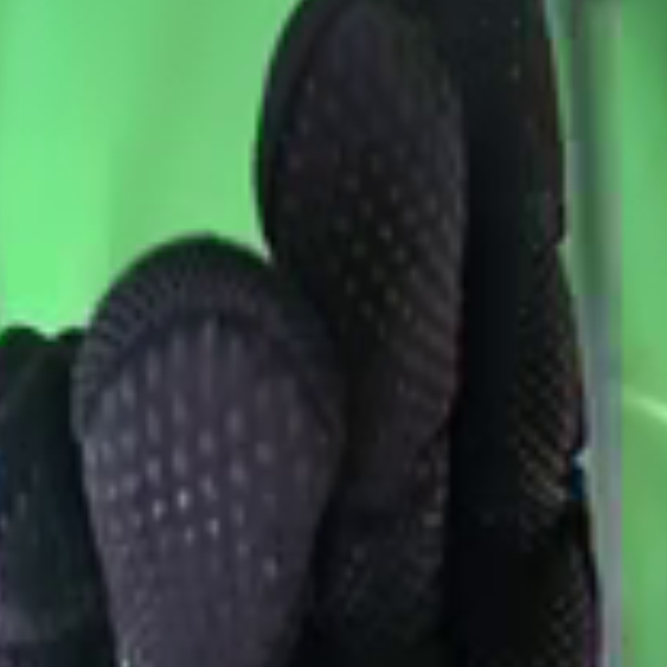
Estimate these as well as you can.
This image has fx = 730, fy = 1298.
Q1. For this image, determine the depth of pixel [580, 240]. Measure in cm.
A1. around 40.3 centimeters

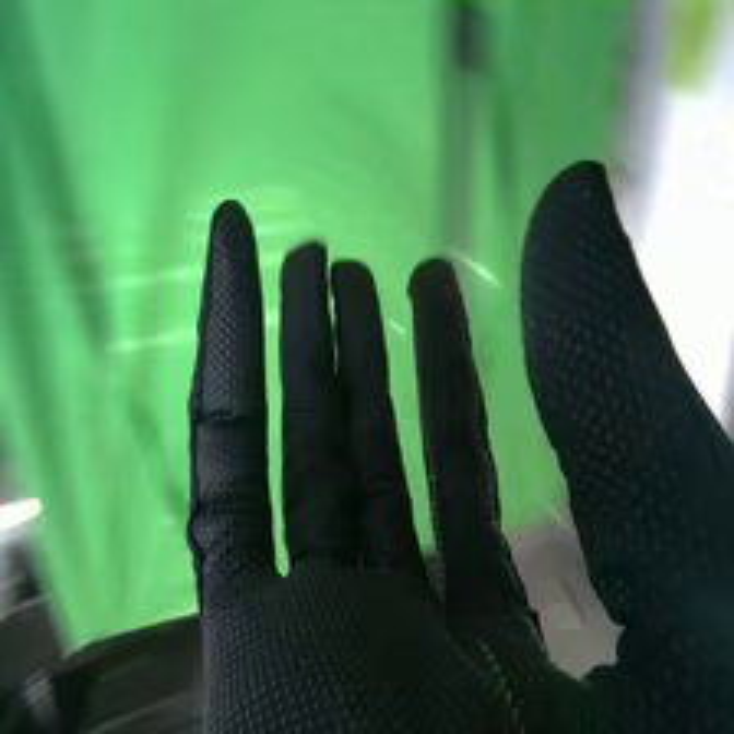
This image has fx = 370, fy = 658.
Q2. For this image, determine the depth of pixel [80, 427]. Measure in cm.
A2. around 104.8 centimeters

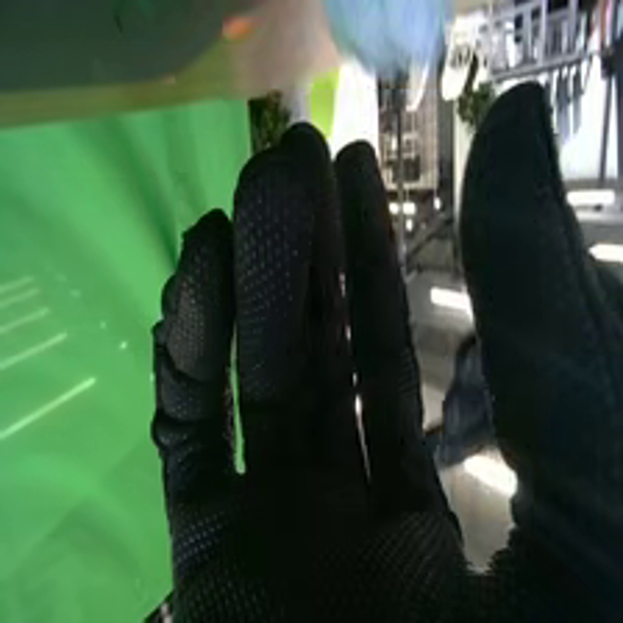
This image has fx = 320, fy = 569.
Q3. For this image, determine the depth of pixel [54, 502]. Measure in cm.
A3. around 101.5 centimeters

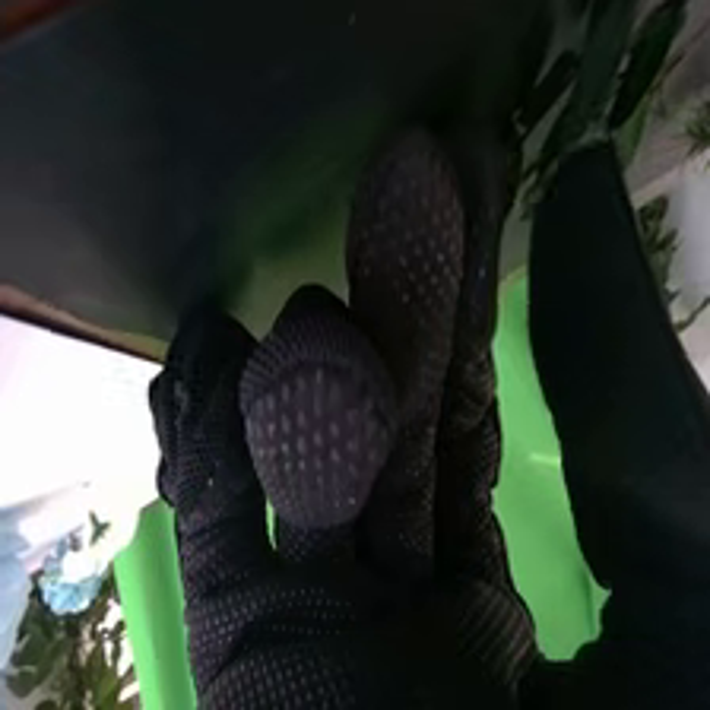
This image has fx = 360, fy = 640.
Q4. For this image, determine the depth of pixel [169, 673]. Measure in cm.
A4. around 120.2 centimeters

